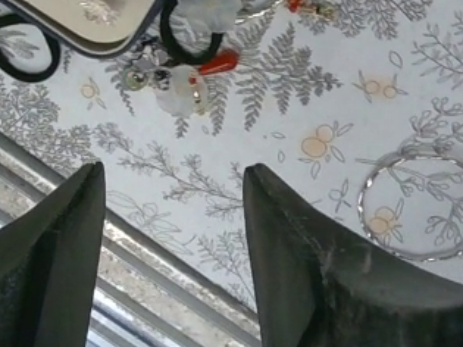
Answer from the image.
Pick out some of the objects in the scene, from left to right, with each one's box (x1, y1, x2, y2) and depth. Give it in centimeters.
- white flower earring: [156, 65, 209, 118]; 29.9 cm
- red oval stone: [198, 50, 240, 76]; 28.8 cm

